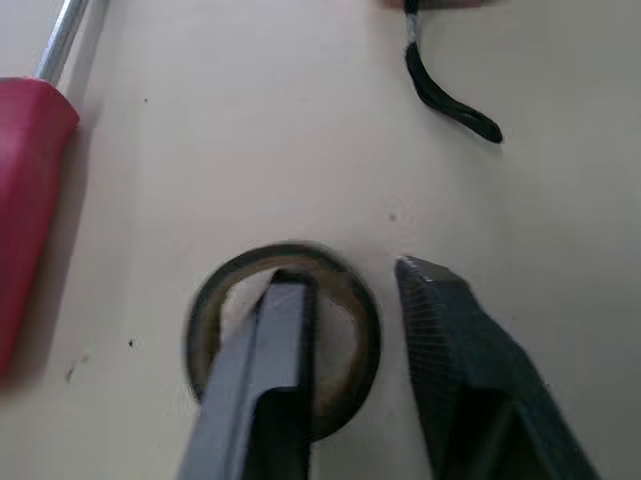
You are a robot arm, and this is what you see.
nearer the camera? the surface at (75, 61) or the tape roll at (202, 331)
the tape roll at (202, 331)
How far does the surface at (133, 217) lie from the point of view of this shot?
11.1 centimeters
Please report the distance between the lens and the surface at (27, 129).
10.3 centimeters
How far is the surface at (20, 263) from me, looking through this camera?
9.6 centimeters
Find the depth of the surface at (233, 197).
11.1 centimeters
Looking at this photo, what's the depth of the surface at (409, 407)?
8.9 centimeters
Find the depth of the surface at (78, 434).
9.2 centimeters
